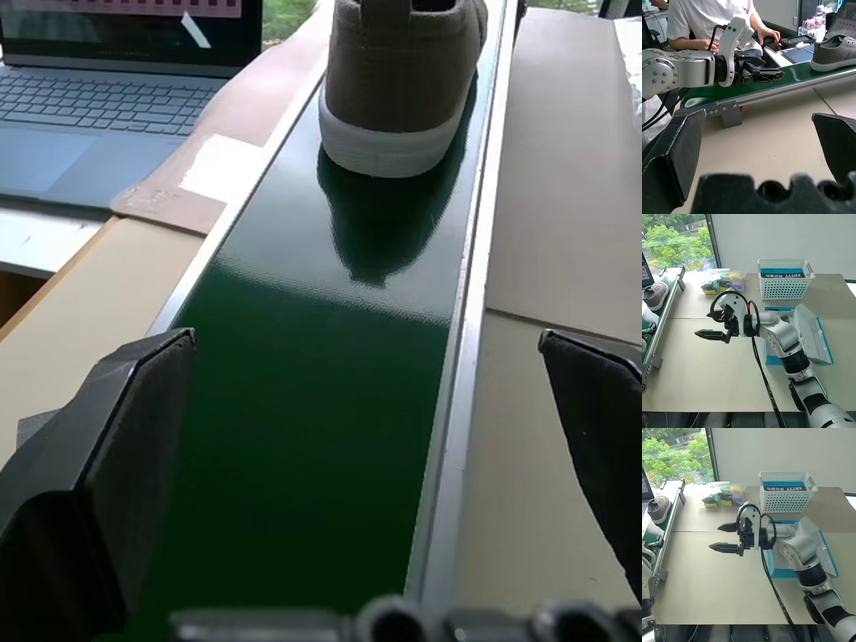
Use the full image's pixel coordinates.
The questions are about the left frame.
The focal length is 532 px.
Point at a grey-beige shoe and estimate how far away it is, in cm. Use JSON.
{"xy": [404, 69], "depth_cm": 19.4}
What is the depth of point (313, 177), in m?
0.227
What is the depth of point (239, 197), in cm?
22.2
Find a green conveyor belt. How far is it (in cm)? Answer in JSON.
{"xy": [312, 400], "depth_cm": 15.2}
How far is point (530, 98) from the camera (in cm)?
37.7
